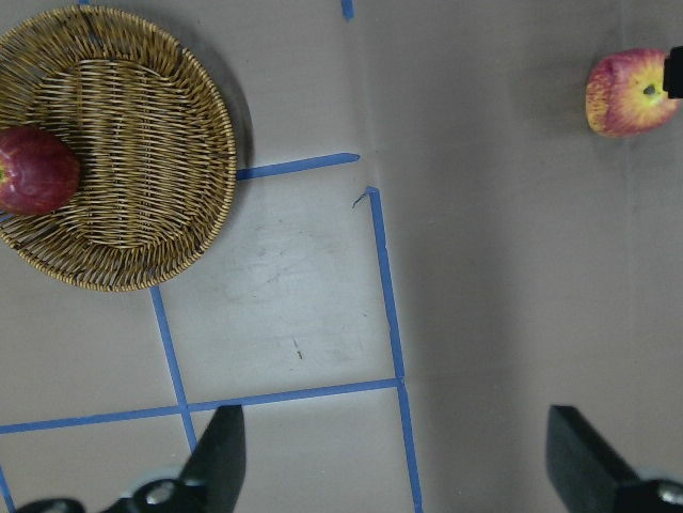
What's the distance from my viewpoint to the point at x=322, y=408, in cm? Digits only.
53.7

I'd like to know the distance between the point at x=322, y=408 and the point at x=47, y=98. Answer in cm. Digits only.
40.7

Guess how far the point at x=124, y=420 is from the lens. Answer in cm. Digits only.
55.0

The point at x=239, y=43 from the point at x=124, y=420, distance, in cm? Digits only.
41.5

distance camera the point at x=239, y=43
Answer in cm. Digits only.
45.1

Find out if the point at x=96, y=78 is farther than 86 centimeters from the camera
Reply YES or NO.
NO.

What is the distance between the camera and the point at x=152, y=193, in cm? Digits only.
48.3

